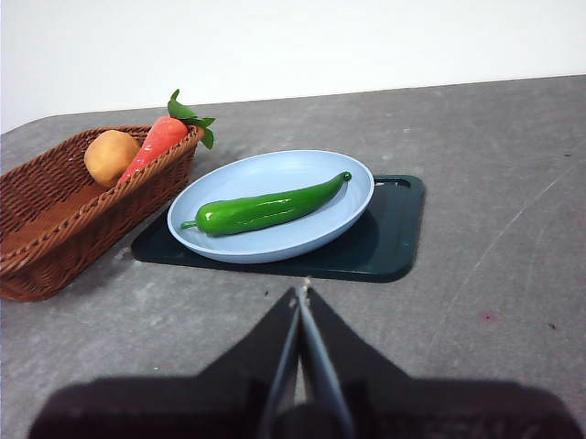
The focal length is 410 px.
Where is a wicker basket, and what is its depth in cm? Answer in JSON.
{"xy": [51, 237], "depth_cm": 32.5}
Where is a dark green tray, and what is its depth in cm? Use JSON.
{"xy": [375, 251], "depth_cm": 33.7}
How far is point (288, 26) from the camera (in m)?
0.69
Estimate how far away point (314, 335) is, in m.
0.10
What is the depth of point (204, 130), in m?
0.51
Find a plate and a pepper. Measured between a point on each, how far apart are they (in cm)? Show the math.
Plate: pixel (279, 171), depth ≈ 46.5 cm
Pepper: pixel (224, 217), depth ≈ 37.3 cm
Difference across the image ≈ 6.9 cm
Depth difference = 46.5 - 37.3 = 9.2 cm
Total distance = √(difference across the image² + depth difference²) = √(6.9² + 9.2²) = 11.5 cm
